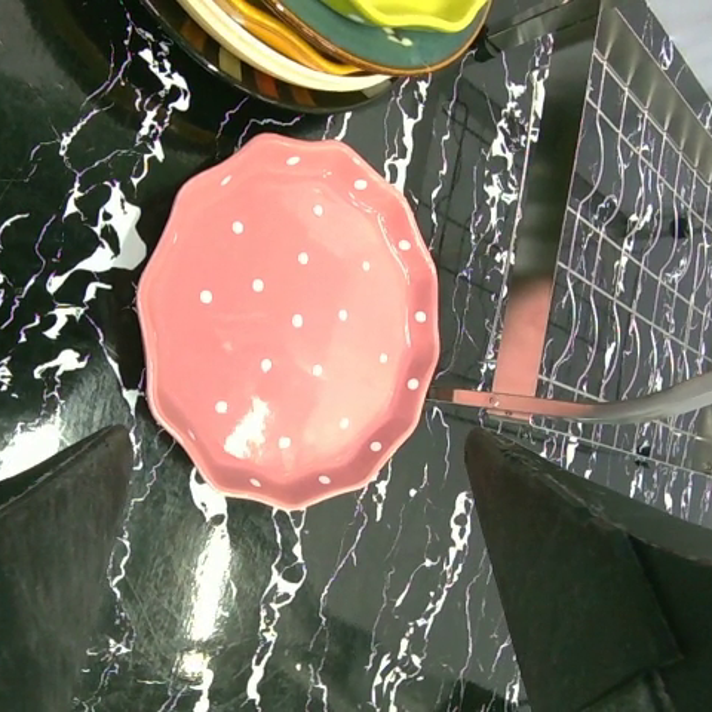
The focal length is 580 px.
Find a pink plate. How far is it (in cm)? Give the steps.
Location: (288, 289)
Edge pixels: (288, 138), (288, 508)
Span in the image = 508 - 138 = 370 px
True span ≈ 19.0 cm
Distance from the camera = focal length · true span / span in the image = 580 · 19.0 / 370 = 29.8 cm
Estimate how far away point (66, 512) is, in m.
0.106
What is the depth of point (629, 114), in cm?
46.3
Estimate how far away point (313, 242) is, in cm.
32.2
